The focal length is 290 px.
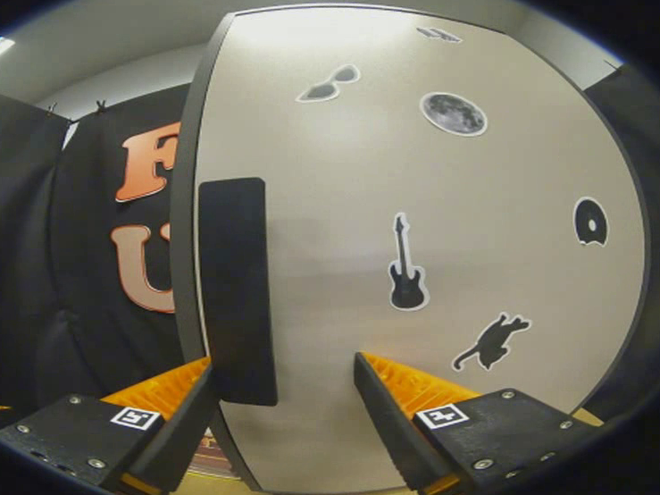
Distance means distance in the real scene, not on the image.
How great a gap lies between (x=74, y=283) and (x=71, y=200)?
1.012 feet

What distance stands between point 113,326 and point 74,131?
81.6 centimetres

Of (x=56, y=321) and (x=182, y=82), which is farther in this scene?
(x=182, y=82)

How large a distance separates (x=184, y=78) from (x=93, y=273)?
33.59 inches

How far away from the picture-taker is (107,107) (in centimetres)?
67.2

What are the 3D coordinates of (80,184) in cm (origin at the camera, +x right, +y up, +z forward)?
(-78.6, 23.7, 62.4)

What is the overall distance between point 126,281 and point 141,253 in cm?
10.3

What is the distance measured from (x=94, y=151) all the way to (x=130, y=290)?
1.859ft

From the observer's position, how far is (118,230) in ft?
2.040

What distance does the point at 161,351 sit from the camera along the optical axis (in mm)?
617

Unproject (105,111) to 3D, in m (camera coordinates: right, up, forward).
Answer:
(-0.788, 0.578, 0.670)

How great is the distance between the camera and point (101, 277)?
23.81 inches

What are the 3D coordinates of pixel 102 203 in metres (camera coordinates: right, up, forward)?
(-0.668, 0.154, 0.632)

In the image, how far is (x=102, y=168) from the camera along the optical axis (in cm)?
64.7

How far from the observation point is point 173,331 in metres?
0.635

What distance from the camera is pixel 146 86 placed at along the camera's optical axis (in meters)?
0.733

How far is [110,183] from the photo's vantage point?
0.646 meters

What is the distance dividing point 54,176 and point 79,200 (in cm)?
20.0

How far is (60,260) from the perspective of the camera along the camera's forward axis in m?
0.577
